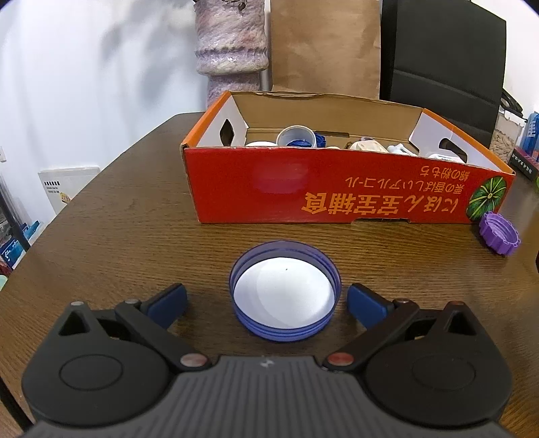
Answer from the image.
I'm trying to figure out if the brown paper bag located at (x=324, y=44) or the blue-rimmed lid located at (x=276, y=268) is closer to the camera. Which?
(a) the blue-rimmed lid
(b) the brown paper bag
a
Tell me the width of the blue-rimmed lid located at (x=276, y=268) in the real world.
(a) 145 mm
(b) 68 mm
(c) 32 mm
b
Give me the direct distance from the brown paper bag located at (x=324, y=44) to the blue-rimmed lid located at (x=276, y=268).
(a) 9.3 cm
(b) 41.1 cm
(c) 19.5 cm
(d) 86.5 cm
b
